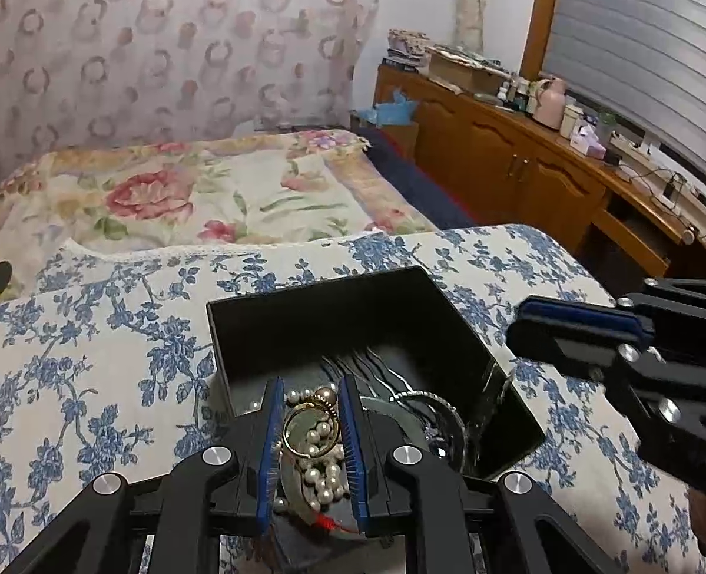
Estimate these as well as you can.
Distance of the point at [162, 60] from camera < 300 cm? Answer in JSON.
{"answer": true}
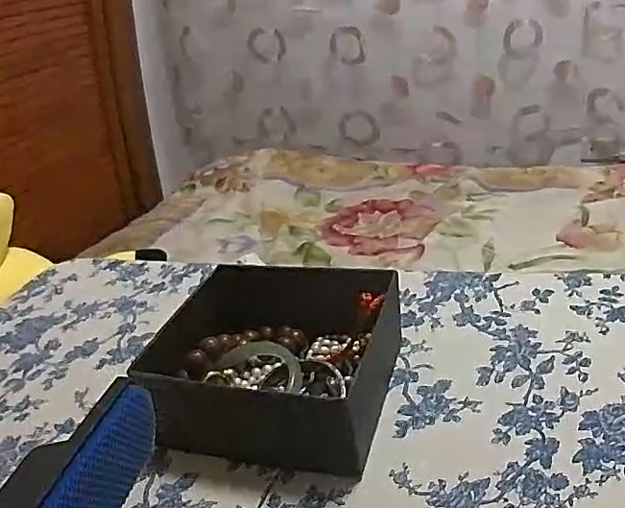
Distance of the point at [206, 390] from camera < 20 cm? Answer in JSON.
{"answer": false}
